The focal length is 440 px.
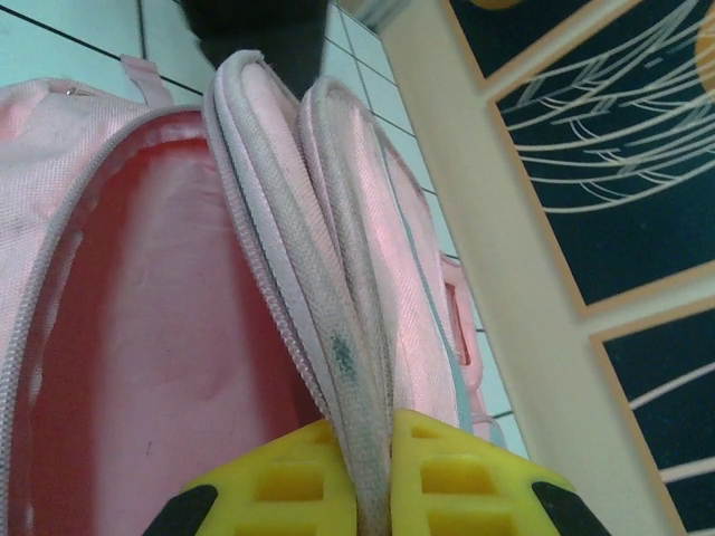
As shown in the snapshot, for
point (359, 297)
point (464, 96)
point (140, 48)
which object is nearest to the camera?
point (359, 297)

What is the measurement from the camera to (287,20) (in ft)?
0.62

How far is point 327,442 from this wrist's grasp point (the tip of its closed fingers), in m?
0.02

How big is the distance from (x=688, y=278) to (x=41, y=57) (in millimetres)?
583

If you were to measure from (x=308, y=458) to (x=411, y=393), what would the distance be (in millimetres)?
43

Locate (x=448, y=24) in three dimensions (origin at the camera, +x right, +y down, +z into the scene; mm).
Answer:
(142, -386, 679)

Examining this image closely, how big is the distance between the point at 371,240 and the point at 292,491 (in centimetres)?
6.4

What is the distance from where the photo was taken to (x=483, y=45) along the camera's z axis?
2.092ft

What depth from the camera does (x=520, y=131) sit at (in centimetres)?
58.9

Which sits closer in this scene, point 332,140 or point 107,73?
point 332,140

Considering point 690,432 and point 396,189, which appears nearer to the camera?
point 396,189

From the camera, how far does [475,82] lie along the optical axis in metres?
0.64

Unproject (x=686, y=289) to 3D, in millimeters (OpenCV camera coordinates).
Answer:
(341, 18, 452)

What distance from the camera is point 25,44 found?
261 mm

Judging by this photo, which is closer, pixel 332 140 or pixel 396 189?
pixel 332 140

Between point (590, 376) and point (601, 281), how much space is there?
110 millimetres

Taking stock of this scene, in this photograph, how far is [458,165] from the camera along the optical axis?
641 mm

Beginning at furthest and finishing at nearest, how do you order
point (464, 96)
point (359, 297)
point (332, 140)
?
point (464, 96) > point (332, 140) > point (359, 297)

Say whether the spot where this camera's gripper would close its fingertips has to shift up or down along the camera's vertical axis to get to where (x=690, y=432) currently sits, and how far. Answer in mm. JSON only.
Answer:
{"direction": "down", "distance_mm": 126}

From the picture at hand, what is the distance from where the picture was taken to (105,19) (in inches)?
12.35

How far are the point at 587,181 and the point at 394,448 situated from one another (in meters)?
0.55

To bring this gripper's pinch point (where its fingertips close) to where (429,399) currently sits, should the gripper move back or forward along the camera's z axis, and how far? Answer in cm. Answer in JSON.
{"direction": "forward", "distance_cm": 2.0}

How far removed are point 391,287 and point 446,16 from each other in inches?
27.84

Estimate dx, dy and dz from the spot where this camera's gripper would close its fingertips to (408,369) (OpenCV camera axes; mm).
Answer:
(11, -10, 18)

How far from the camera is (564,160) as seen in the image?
547 mm

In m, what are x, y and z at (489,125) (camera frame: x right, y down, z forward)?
(0.186, -0.207, 0.617)

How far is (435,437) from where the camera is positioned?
0.253 feet
